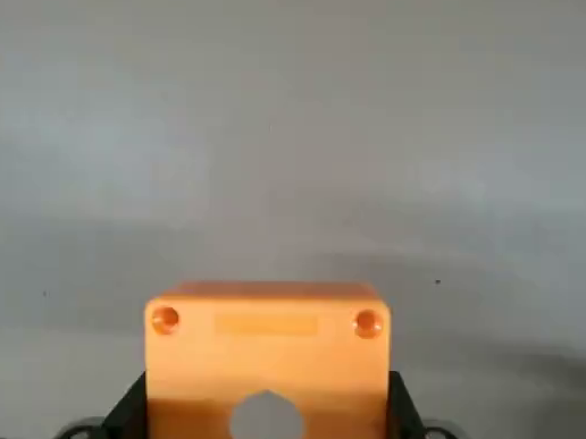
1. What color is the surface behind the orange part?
Grey
2. Quick one: depth of the spot at pixel (190, 335) in cm?
Around 12.4 cm
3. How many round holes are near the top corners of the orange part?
Two
4. Distance of the spot at (267, 360) from camera < 8 cm?
No
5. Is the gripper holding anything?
No object can be seen held by the gripper; the orange part at the bottom edge looks like part of the gripper itself.
